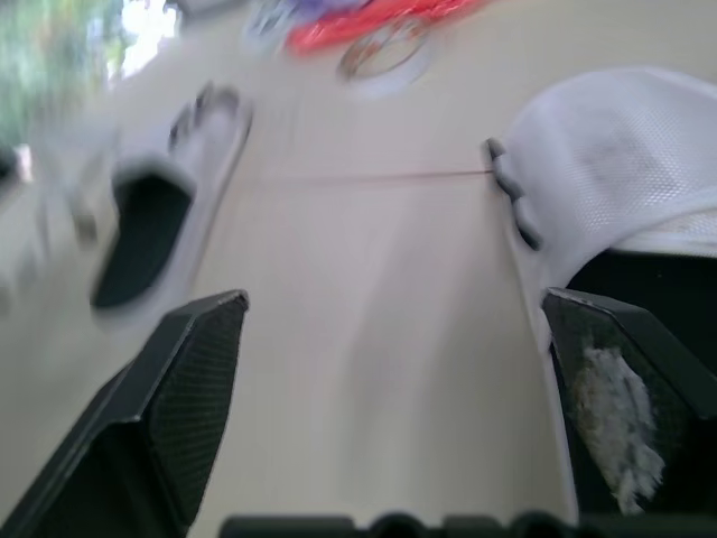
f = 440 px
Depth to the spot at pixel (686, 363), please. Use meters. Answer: Roughly 0.063m.
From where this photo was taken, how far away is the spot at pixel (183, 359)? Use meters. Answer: Roughly 0.068m.
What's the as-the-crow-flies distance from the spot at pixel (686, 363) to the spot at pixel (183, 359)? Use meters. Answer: Roughly 0.075m.
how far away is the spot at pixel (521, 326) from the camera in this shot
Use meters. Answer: Roughly 0.185m.
